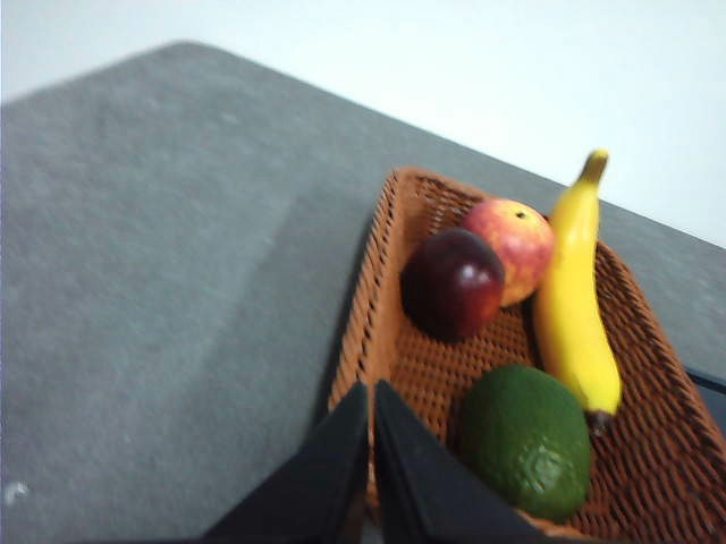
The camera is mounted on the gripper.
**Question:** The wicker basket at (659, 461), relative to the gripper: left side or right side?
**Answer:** Right.

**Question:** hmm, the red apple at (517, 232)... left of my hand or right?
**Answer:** Right.

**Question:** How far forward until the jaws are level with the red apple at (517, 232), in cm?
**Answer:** Around 22.1 centimeters.

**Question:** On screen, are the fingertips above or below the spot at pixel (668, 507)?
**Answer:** Above.

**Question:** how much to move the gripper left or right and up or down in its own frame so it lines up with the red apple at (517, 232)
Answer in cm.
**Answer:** Right: 9.5 centimeters and down: 2.3 centimeters.

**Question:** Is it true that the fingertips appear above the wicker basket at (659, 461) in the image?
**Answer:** Yes.

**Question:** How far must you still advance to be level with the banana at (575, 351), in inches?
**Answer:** Around 6.6 inches.

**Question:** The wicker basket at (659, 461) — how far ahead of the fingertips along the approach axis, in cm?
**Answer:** Around 11.2 centimeters.

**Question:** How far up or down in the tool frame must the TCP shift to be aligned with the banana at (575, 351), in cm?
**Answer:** Down: 8.2 centimeters.

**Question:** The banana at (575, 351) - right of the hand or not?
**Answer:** Yes.

